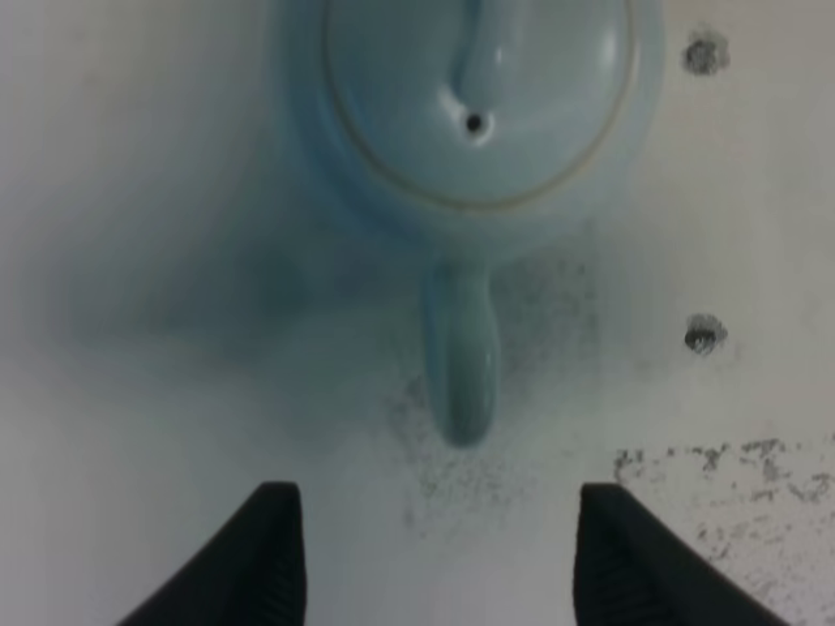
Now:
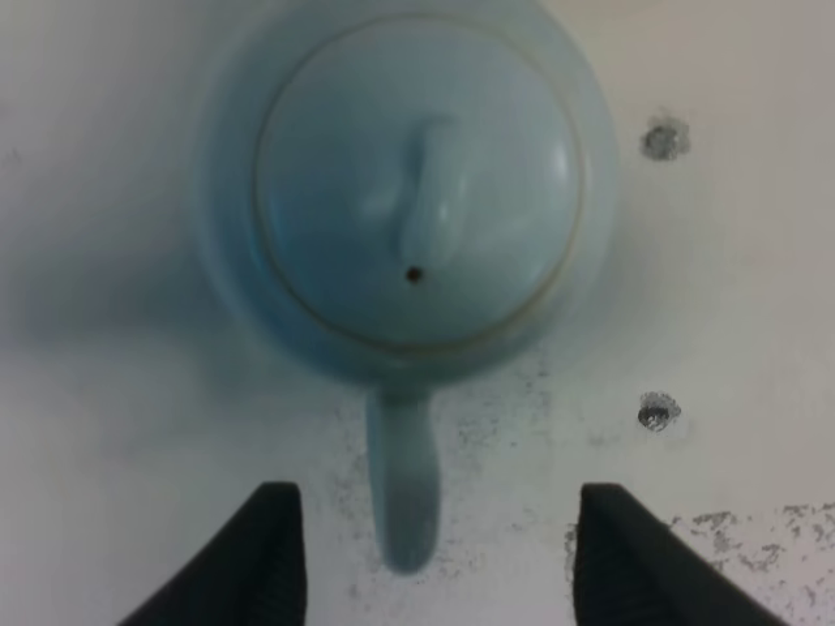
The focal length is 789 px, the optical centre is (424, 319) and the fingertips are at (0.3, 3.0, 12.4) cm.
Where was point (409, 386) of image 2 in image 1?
[465, 252]
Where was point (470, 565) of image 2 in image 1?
[521, 492]
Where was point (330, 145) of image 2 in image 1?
out of view
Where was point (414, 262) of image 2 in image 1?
[473, 110]
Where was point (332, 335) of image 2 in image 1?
[394, 193]
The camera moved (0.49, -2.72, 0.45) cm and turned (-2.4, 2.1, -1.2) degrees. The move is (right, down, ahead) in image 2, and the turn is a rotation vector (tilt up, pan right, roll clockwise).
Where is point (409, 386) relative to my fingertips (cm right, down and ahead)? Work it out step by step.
In image 1: (465, 252)
Lens distortion: small
Without the rotation = (465, 252) rotated by (2.4, -2.1, 1.2) degrees = (438, 219)
Shift in y = 219 - 386 = -167 px
Pixels from centre = 219 - 319 = -100 px
Depth = (focal length · move down - pixels from centre · move ahead) / shift = (789 · (-2.72) - (-100) · 0.45) / (-167) = (-2146.08 - (-45)) / (-167) = -2101.08 / (-167) = 12.6 cm
Right of the camera = (x - centre x) · depth / focal length = (409 - 424) · 12.6 / 789 = -0.2 cm
Down from the camera = (y - centre y) · depth / focal length = (386 - 319) · 12.6 / 789 = 1.1 cm
From the fingertips = (right, down, depth) - fingertips = (-0.2, 1.1, 12.6) - (0.3, 3.0, 12.4) = (-0.5, -1.9, 0.2) cm
Between the fingers? maybe
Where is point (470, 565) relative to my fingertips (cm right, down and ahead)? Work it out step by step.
In image 1: (521, 492)
Lens distortion: small
Without the rotation = (521, 492) rotated by (2.4, -2.1, 1.2) degrees = (488, 459)
Shift in y = 459 - 565 = -106 px
Pixels from centre = 459 - 319 = 140 px
Depth = (focal length · move down - pixels from centre · move ahead) / shift = (789 · (-2.72) - 140 · 0.45) / (-106) = (-2146.08 - 63) / (-106) = -2209.08 / (-106) = 20.8 cm
Right of the camera = (x - centre x) · depth / focal length = (470 - 424) · 20.8 / 789 = 1.2 cm
Down from the camera = (y - centre y) · depth / focal length = (565 - 319) · 20.8 / 789 = 6.5 cm
From the fingertips = (right, down, depth) - fingertips = (1.2, 6.5, 20.8) - (0.3, 3.0, 12.4) = (0.9, 3.5, 8.4) cm
Between the fingers? no
